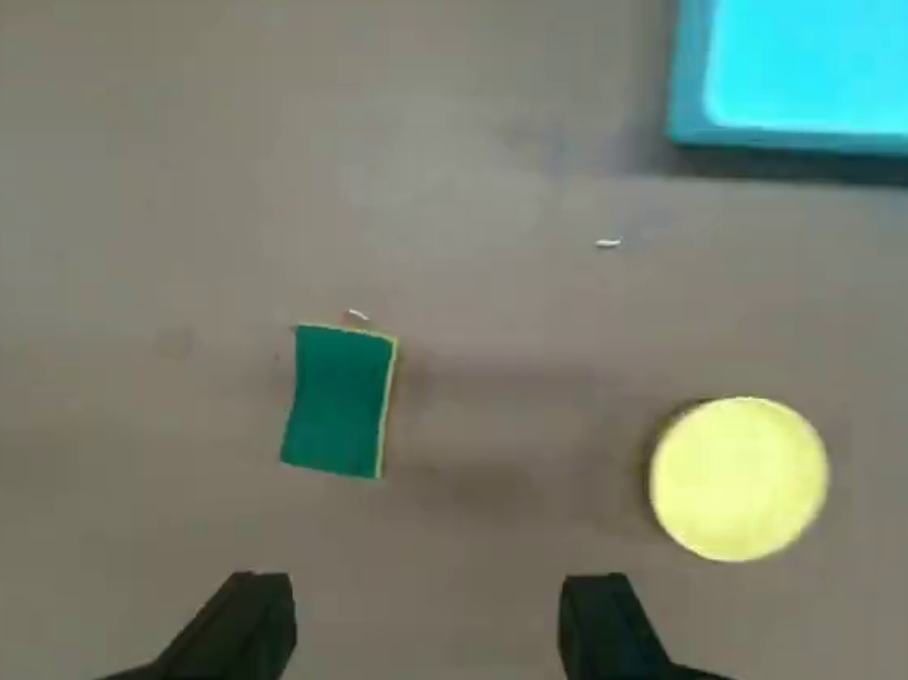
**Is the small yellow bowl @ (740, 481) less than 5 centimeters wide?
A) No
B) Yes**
A

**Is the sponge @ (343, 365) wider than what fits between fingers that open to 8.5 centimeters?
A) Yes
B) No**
B

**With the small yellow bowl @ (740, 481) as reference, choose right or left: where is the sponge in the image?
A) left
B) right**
A

